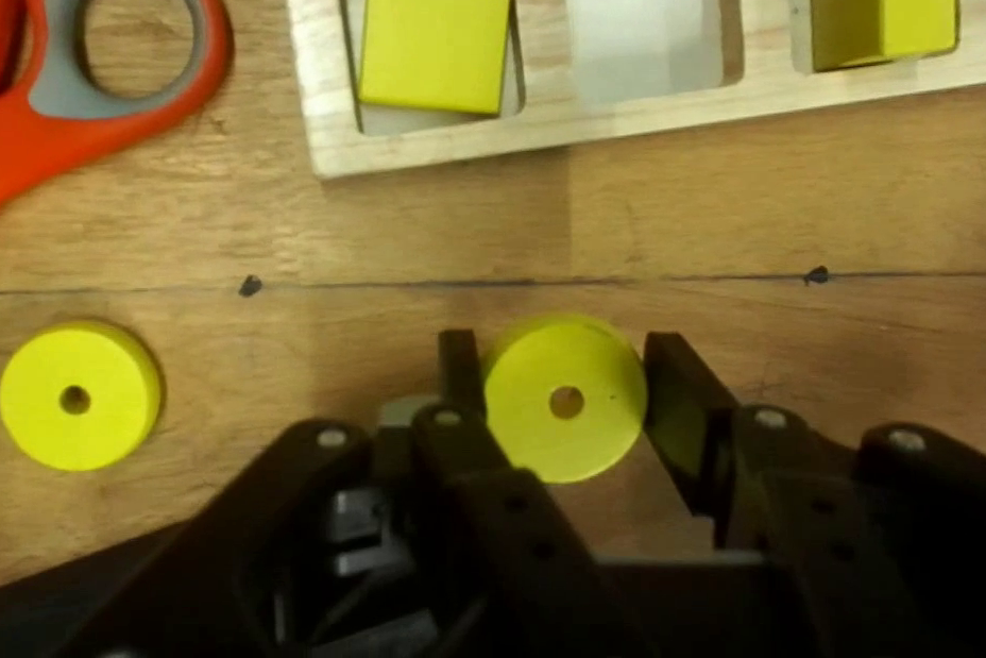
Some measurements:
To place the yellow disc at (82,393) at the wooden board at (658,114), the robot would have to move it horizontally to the right in the image.
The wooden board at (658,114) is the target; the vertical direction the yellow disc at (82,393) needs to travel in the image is up.
